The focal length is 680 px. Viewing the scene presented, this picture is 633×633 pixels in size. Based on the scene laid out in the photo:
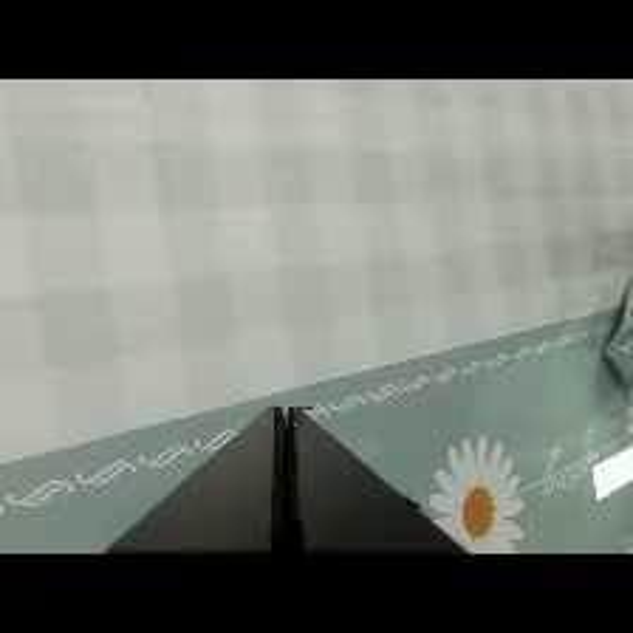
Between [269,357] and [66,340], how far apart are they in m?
0.127

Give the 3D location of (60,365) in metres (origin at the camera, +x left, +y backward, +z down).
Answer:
(0.118, -0.342, 0.019)

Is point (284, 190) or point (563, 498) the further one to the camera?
point (563, 498)

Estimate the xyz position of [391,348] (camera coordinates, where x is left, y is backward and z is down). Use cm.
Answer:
(-6.9, -48.7, 1.5)

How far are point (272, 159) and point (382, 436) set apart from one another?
203 mm

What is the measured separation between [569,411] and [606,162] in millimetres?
269

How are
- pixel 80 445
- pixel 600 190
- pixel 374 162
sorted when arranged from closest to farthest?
pixel 80 445, pixel 374 162, pixel 600 190

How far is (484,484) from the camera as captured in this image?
537mm

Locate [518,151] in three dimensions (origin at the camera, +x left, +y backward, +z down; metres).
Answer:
(-0.199, -0.606, -0.158)

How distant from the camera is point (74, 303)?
34.9cm

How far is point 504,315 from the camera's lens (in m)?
0.573

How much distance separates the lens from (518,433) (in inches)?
22.46

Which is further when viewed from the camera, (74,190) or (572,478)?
(572,478)

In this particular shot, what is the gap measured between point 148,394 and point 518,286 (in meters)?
0.357

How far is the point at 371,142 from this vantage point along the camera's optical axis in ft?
1.619

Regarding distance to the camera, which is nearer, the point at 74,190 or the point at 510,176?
the point at 74,190

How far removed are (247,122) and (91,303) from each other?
15.7cm

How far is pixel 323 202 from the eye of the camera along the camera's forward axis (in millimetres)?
460

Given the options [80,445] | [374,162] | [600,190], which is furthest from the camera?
[600,190]

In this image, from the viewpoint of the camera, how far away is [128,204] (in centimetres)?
37.3

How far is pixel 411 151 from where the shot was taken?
519 mm

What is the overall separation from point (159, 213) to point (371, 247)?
16.5 cm

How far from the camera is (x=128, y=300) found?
368 mm
